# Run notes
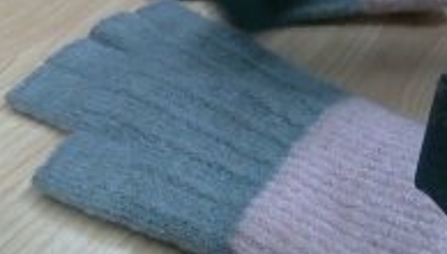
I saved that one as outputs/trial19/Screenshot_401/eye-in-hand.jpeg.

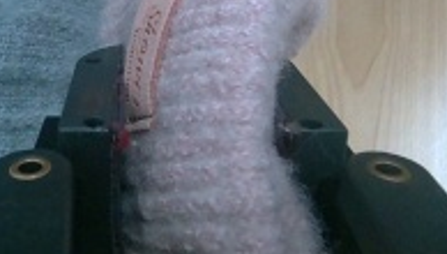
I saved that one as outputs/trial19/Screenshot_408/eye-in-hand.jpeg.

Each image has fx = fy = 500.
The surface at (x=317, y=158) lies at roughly 79 millimetres from the camera.
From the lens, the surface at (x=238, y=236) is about 74 millimetres away.
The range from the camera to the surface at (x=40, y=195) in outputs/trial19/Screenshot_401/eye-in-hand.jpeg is 158 millimetres.
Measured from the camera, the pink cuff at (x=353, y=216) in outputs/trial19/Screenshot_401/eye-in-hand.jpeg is 148 millimetres away.
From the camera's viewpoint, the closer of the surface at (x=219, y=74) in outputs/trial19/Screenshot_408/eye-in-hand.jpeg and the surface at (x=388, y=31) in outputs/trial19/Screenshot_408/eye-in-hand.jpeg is the surface at (x=219, y=74) in outputs/trial19/Screenshot_408/eye-in-hand.jpeg.
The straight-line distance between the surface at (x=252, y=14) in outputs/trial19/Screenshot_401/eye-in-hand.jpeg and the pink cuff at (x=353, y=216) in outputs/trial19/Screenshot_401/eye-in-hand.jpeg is 66 millimetres.
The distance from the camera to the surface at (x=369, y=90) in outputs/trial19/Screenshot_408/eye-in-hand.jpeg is 248 millimetres.
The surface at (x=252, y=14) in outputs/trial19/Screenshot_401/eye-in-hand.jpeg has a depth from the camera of 162 millimetres.
